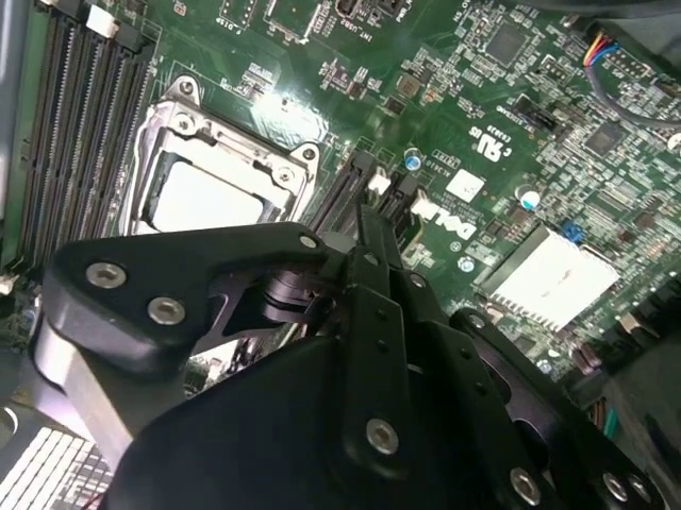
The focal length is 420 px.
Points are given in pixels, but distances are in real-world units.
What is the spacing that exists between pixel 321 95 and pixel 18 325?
231 mm

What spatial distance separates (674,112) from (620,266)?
0.074 m

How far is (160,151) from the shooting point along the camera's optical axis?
180 millimetres

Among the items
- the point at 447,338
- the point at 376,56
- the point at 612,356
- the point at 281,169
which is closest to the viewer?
the point at 447,338

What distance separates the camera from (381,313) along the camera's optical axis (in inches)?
3.79

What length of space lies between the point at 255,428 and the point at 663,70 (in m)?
0.190

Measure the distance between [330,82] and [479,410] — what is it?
0.134 metres

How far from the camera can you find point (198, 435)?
0.191 feet

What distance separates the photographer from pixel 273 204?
0.190 metres

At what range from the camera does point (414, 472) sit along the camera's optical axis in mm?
64

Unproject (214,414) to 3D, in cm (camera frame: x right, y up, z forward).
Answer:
(-1.8, -2.4, 6.2)

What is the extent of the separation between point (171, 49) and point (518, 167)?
0.149m

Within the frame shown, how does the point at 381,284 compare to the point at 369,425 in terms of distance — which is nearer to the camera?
the point at 369,425

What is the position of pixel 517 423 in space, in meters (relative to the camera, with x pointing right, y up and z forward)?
(0.044, -0.043, 0.104)

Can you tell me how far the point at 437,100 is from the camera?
0.167 meters

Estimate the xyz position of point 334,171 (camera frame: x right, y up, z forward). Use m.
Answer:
(-0.002, 0.035, 0.186)

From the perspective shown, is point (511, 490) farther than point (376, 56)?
No

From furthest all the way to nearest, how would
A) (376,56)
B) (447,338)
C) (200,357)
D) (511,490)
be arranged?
(200,357) → (376,56) → (447,338) → (511,490)

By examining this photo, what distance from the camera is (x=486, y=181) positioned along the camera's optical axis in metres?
0.185

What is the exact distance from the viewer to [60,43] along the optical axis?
0.160m

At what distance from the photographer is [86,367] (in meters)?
0.067

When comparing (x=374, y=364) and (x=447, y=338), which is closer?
(x=374, y=364)

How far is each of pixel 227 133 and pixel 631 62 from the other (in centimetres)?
15.9
